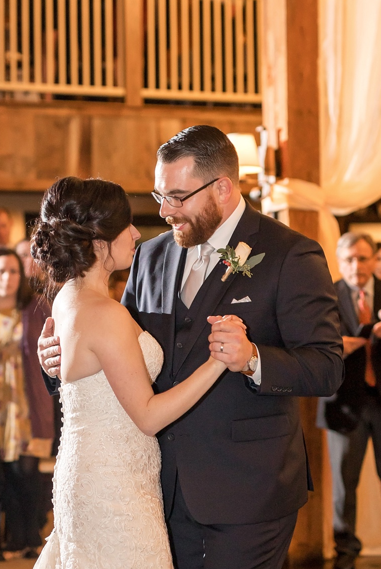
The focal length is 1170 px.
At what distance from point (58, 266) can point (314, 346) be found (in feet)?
2.10

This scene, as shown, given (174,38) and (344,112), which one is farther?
(174,38)

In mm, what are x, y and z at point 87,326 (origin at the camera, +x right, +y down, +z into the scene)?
(-240, 98, 2715)

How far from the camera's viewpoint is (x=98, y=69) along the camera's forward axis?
33.5ft

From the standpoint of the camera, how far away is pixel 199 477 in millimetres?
2769

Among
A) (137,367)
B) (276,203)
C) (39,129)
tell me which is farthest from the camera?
(39,129)

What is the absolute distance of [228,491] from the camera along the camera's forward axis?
2733mm

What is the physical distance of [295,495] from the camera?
2.77 metres

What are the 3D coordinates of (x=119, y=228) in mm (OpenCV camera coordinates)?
(-169, -133, 2812)

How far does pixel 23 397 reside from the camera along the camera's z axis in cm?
582

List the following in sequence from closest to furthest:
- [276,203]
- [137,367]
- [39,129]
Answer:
[137,367], [276,203], [39,129]

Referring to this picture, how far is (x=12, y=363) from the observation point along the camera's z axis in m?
5.83

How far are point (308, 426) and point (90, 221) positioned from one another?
3382 mm

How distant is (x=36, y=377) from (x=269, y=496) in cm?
324

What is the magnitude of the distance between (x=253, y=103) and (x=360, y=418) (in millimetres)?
5764

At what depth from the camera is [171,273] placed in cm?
297

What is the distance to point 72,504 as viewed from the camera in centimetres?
277

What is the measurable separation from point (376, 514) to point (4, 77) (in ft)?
18.6

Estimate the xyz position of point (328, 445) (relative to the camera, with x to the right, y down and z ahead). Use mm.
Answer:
(684, 796, 5743)

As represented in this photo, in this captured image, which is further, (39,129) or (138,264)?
(39,129)

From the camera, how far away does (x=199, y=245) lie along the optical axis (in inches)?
115

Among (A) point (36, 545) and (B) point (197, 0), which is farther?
(B) point (197, 0)

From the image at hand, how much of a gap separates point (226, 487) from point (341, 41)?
3758 mm
